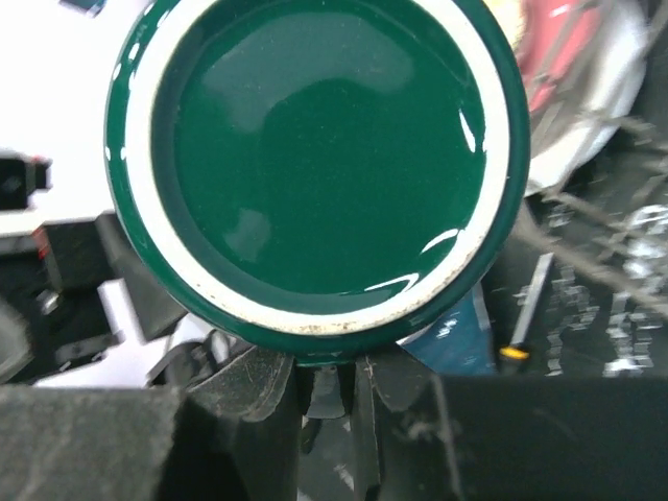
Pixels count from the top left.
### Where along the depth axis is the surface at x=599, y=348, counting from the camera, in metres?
It's 0.310 m away.

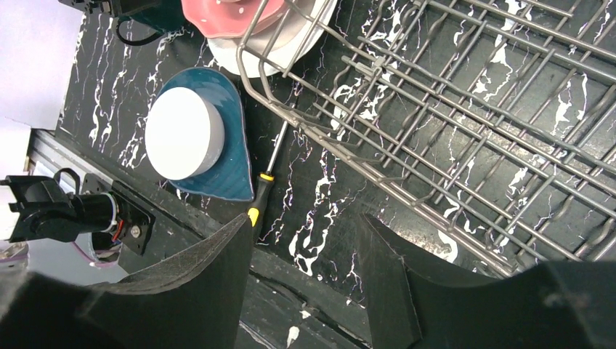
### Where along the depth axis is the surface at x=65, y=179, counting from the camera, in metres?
It's 0.577 m away.

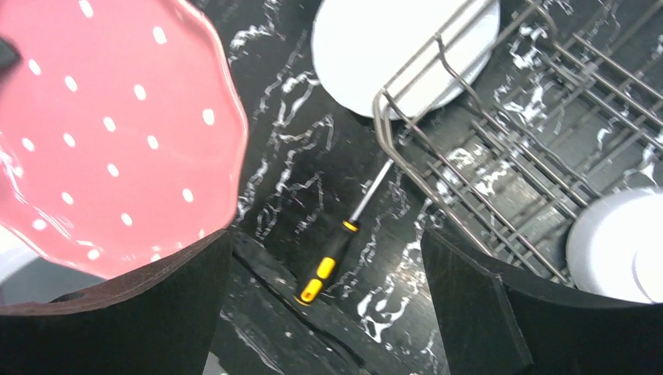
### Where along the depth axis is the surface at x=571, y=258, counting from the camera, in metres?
It's 0.274 m away.

